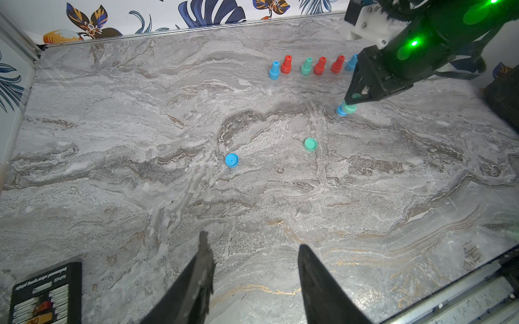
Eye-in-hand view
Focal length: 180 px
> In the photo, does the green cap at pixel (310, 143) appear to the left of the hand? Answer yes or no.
no
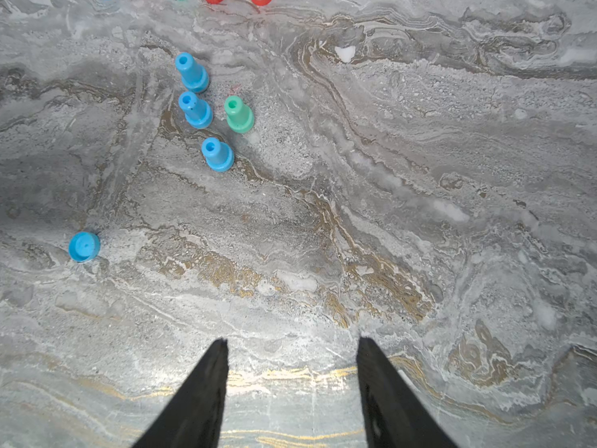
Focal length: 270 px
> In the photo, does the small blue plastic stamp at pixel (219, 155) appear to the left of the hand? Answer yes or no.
yes
